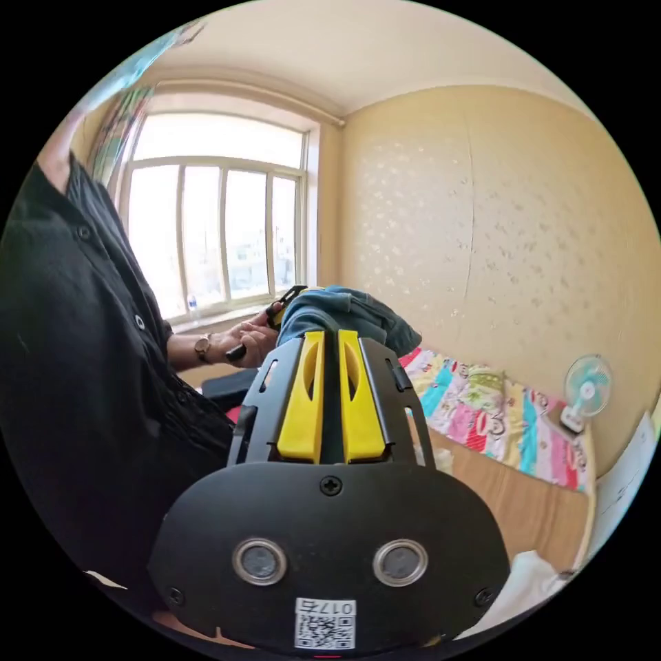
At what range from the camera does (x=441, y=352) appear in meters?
1.761

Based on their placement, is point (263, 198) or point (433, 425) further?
point (263, 198)

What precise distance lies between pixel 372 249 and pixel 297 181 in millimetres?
1336

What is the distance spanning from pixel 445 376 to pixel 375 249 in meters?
1.531

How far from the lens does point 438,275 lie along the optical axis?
1603 millimetres

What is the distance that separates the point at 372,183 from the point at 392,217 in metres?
0.516

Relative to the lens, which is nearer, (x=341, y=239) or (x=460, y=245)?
(x=460, y=245)

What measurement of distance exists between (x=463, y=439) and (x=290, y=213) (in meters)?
2.779

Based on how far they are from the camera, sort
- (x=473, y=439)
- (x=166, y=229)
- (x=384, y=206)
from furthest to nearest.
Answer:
(x=384, y=206), (x=166, y=229), (x=473, y=439)

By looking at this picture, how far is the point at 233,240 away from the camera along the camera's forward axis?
5.945 ft

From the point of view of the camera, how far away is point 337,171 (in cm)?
197.6

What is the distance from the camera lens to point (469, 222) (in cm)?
122.3

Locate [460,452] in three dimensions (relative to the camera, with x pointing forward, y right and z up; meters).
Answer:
(0.787, 0.723, -0.620)

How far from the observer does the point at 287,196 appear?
2.007 metres

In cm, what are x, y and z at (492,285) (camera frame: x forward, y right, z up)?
(123.7, 140.1, 43.7)

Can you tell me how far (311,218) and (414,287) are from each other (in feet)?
4.900

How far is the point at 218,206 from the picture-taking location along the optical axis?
154.2cm

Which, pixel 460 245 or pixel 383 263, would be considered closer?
pixel 460 245

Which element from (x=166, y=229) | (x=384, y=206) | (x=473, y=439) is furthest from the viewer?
(x=384, y=206)

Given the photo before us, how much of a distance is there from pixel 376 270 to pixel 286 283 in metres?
1.126

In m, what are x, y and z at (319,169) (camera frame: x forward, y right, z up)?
(1.841, -0.085, 2.065)

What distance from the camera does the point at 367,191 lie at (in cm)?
185.9

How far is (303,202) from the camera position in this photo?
2.107m
